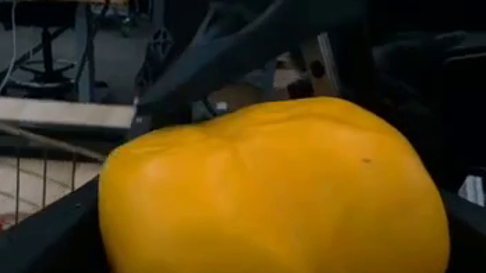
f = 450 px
jaw tip to the yellow pepper @ [273, 229] distance (millimetres):
38
